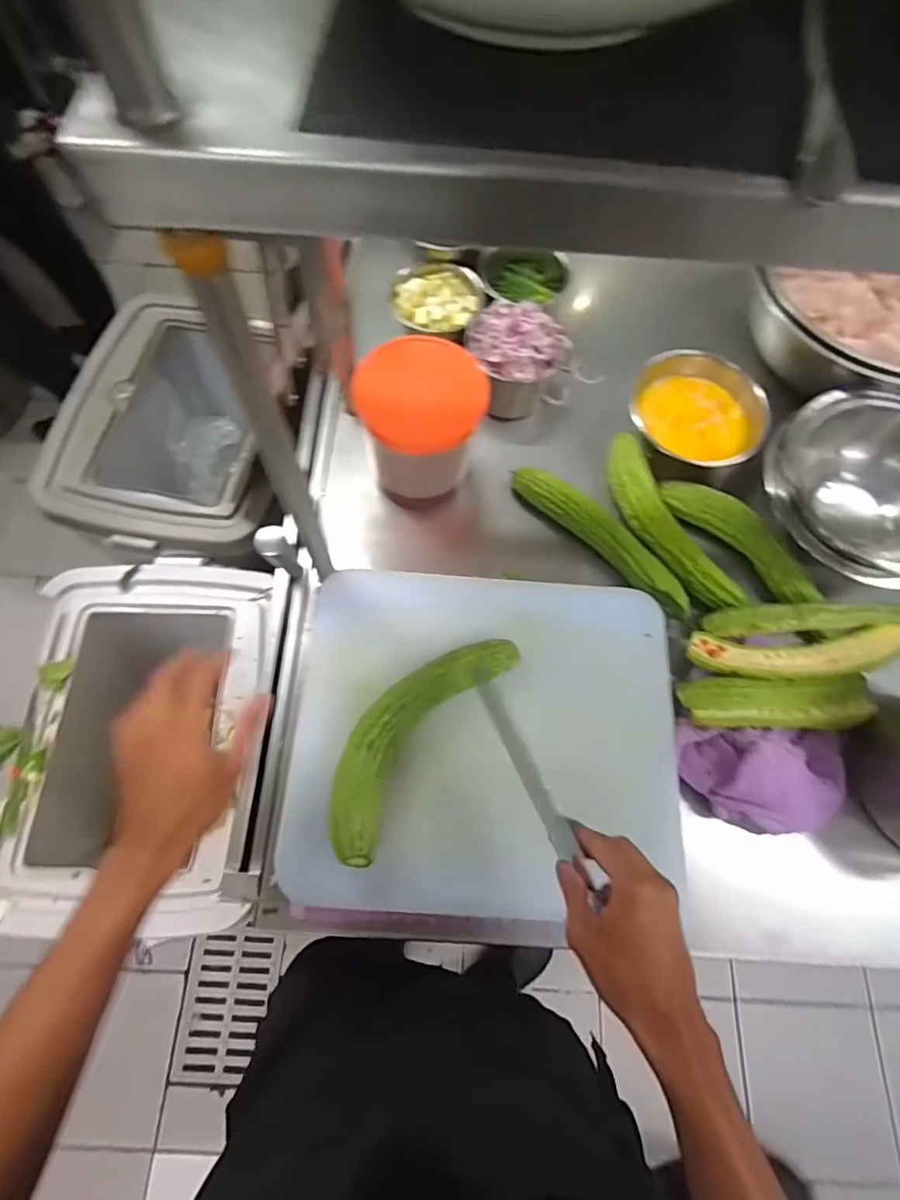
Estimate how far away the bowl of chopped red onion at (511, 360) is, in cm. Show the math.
Edge pixels: (517, 302), (517, 420)
Real size ~ 15.9 cm
Size in pixels = 420 - 302 = 118 px
Focal length ~ 560 px
Depth = focal length * real size / size in pixels = 560 * 15.9 / 118 = 75.5 cm
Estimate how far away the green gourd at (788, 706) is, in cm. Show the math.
Edge pixels: (679, 702), (875, 704)
Real size ~ 20.9 cm
Size in pixels = sqrt((875 - 679)**2 + (704 - 702)**2) = 196 px
Depth = focal length * real size / size in pixels = 560 * 20.9 / 196 = 59.7 cm
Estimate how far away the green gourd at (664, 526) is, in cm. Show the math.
Edge pixels: (615, 435), (738, 607)
Real size ~ 25.4 cm
Size in pixels = sqrt((738 - 615)**2 + (607 - 435)**2) = 211 px
Depth = focal length * real size / size in pixels = 560 * 25.4 / 211 = 67.4 cm
